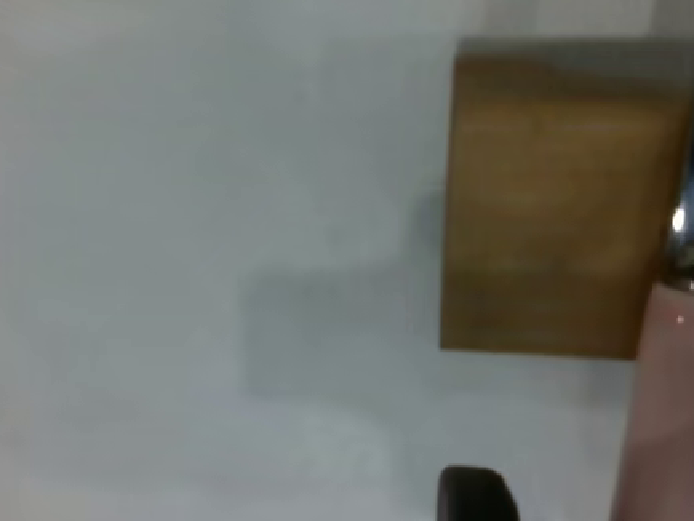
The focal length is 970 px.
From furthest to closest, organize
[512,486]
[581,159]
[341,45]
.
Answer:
[512,486]
[341,45]
[581,159]

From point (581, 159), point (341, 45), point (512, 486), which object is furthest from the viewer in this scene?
point (512, 486)

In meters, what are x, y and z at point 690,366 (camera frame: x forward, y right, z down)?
(0.119, 0.040, 0.013)

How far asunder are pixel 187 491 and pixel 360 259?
6.1 cm

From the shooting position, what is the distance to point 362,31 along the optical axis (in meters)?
0.147

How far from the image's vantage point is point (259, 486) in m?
0.184

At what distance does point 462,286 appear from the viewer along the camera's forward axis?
5.25 inches

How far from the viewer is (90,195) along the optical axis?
0.164 meters

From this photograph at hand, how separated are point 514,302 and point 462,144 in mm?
23

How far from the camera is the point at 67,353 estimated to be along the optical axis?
0.583 ft

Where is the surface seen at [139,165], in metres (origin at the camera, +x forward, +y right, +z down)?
(0.160, -0.034, -0.016)

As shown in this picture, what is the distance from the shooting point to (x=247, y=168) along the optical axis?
158mm

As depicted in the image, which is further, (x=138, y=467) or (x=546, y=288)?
(x=138, y=467)

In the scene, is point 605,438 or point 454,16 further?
point 605,438

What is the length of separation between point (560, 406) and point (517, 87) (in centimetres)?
6.2

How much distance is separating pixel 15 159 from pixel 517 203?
86mm

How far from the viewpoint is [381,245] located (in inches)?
6.34

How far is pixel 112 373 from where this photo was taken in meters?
0.178

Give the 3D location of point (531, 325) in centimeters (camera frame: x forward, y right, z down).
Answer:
(13.3, 2.5, 0.9)

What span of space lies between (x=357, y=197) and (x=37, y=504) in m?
0.094

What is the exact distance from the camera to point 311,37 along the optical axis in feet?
0.488

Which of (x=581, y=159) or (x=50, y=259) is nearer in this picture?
(x=581, y=159)
